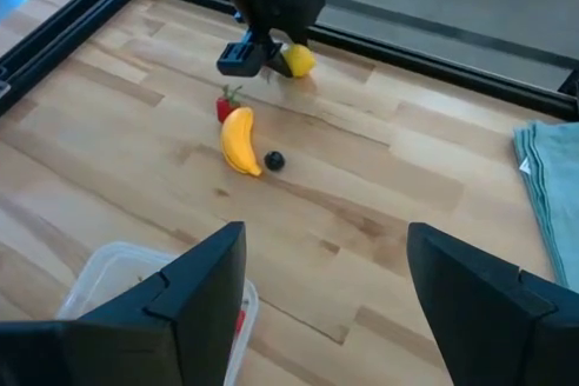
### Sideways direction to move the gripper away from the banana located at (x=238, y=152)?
right

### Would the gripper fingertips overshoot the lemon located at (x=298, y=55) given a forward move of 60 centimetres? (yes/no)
yes

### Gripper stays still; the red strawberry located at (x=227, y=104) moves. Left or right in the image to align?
right

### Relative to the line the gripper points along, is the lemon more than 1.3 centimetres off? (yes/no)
yes

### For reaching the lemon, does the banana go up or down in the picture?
up

